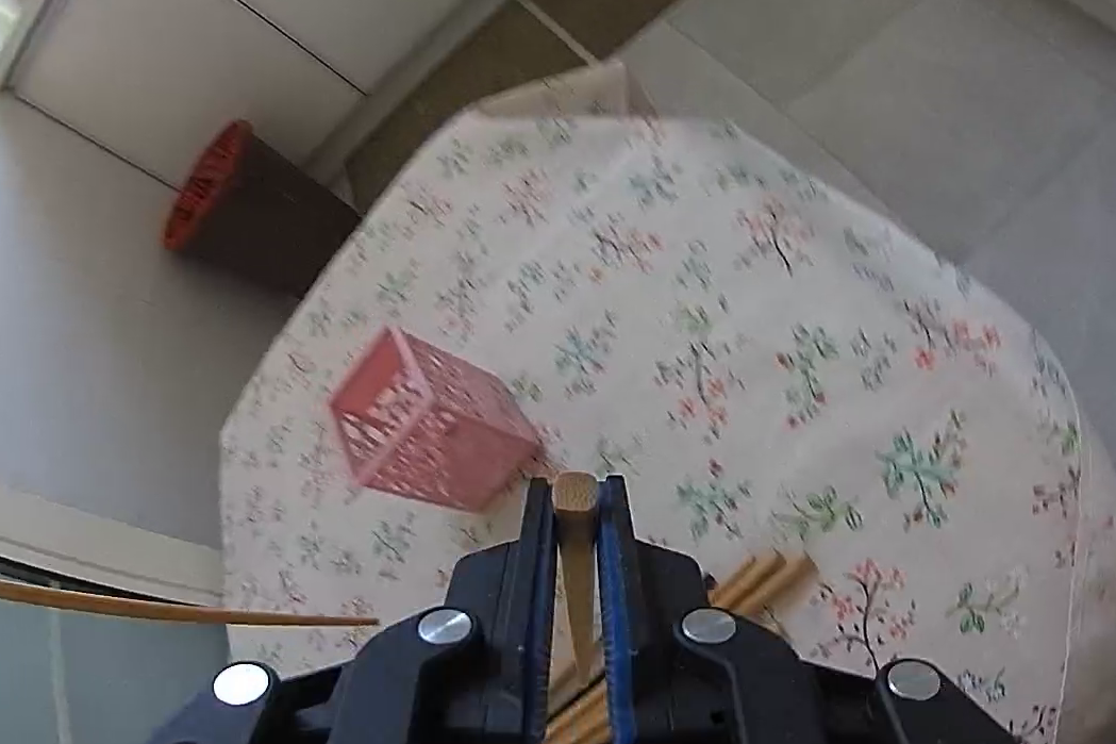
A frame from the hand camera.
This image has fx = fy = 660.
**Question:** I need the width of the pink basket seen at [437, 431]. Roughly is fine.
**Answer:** Approx. 120mm

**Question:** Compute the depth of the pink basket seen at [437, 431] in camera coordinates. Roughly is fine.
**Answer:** Approx. 345mm

